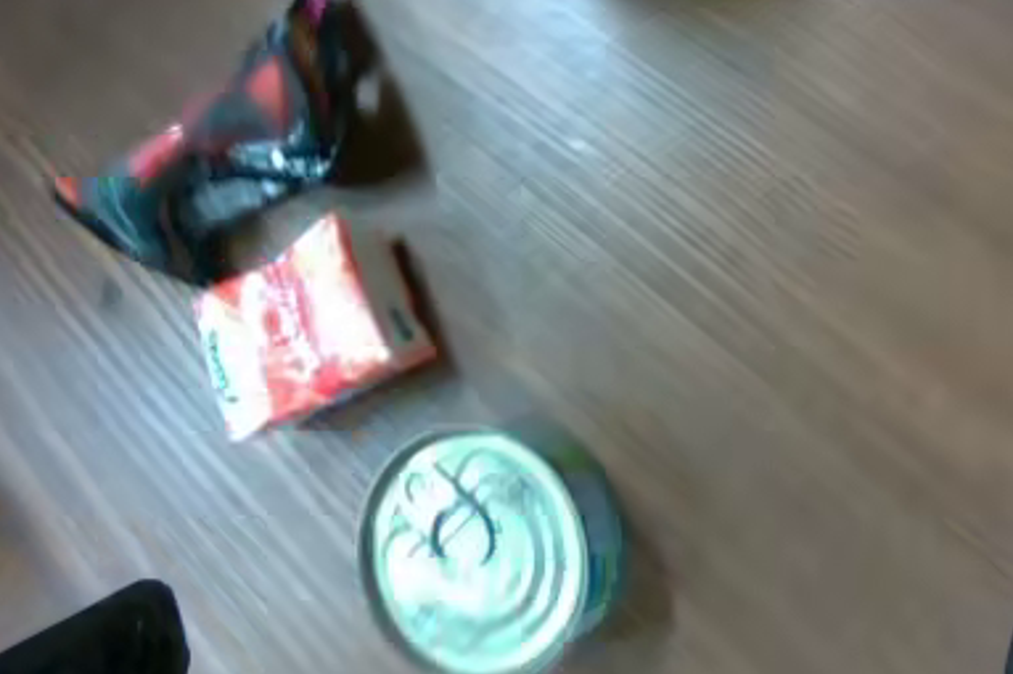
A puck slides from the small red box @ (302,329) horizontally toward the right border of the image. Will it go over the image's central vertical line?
yes

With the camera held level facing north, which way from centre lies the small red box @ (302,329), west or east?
west

